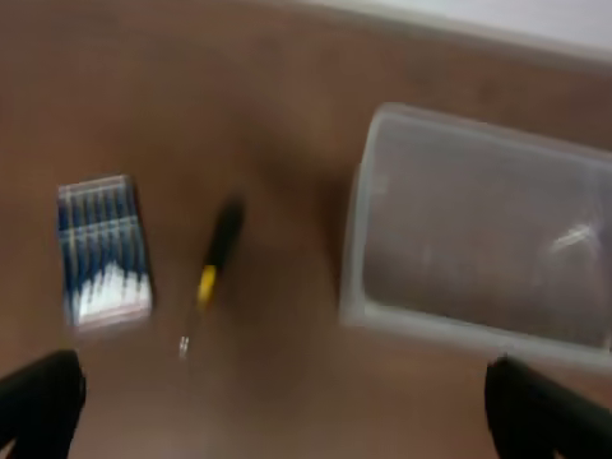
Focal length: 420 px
- point (510,290) camera depth (mm): 434
- the black-and-yellow screwdriver at (213,249) distance from lens (mm): 395
- depth reading for point (393,72) (mm): 523
- point (267,416) camera range (mm): 351
- the blue bit case at (106,249) to point (443,423) dist (mm): 344
